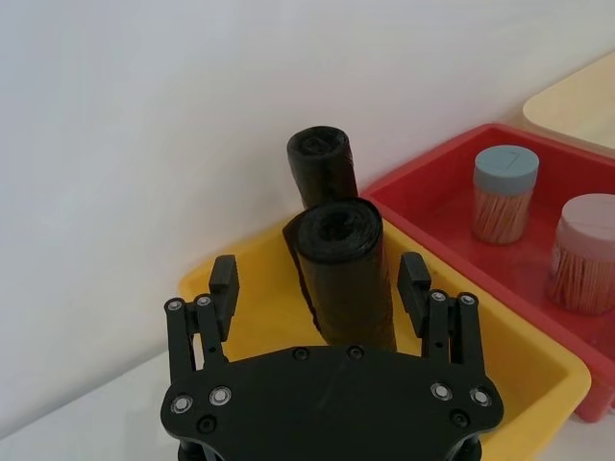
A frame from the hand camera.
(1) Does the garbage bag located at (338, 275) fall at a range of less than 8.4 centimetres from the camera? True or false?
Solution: false
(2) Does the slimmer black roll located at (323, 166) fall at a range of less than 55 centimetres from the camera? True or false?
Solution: true
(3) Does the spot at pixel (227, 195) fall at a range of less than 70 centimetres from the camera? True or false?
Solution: true
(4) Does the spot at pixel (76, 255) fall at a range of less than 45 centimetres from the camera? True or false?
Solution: true
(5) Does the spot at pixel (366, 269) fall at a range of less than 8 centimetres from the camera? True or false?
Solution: false
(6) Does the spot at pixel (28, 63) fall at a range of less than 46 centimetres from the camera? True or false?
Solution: true
